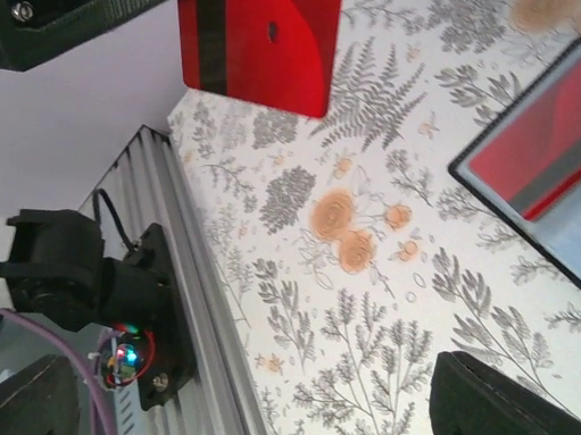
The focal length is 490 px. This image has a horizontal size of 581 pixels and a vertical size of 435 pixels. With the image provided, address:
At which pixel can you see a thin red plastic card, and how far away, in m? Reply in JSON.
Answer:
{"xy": [266, 9], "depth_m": 0.138}

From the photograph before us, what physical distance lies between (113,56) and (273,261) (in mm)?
393

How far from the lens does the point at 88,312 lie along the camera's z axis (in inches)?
15.62

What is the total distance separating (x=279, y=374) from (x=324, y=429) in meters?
0.055

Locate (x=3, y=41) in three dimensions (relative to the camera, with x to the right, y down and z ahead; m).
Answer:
(-0.098, -0.060, 0.156)

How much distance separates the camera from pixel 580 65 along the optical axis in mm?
275

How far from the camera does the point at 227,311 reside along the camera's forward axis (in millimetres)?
415

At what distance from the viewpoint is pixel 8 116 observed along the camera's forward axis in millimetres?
611

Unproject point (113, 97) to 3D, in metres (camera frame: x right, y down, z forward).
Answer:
(-0.246, -0.166, 0.651)

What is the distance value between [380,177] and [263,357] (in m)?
0.159

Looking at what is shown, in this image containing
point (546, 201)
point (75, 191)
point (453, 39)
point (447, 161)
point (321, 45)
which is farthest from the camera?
point (75, 191)

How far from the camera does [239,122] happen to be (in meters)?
0.521

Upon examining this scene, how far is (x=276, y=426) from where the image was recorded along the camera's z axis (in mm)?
335

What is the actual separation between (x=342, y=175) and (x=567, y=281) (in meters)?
0.175

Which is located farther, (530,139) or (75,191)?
(75,191)

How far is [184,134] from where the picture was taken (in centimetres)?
59.9

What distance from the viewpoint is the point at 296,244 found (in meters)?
0.390
